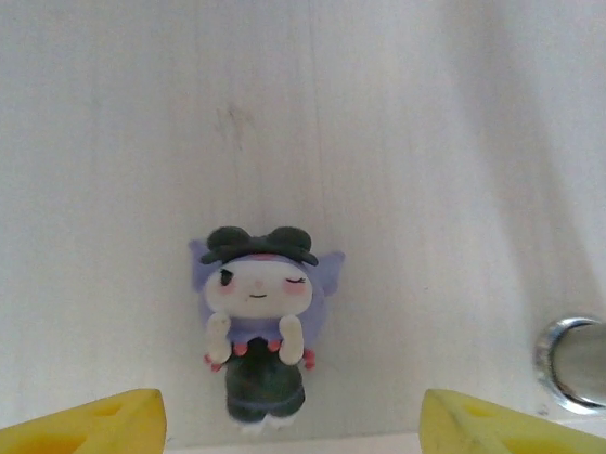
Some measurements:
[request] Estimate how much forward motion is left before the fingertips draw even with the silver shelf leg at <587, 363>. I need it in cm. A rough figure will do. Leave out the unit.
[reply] 3
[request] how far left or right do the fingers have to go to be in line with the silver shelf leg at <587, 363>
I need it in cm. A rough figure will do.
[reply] 9 to the right
